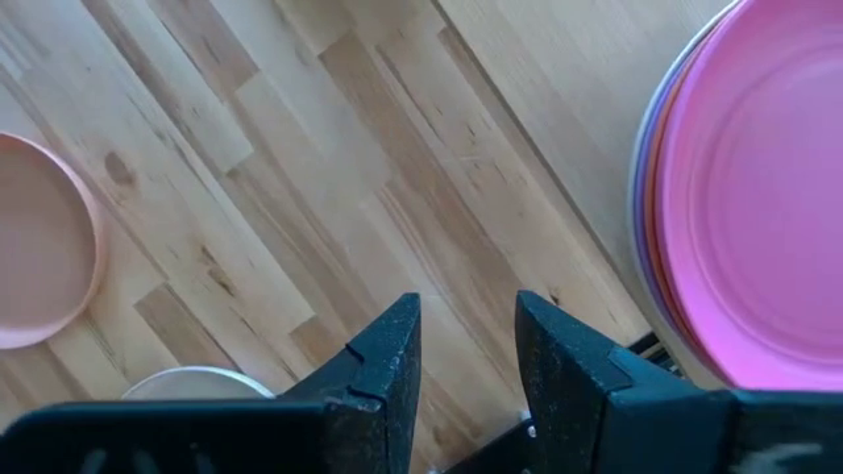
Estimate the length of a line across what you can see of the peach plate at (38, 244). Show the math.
Physical span ≈ 15.7 cm
Edges: (54, 154), (54, 333)
Span in the image = 333 - 154 = 179 px
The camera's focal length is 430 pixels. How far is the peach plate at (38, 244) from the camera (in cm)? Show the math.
Depth = focal length * physical span / span in the image = 430 * 15.7 / 179 = 37.7 cm
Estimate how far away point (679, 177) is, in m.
0.17
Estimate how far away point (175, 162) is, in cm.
36.7
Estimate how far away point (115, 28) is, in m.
0.35
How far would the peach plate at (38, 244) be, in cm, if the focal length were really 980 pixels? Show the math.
Depth = focal length * physical span / span in the image = 980 * 15.7 / 179 = 86.0 cm
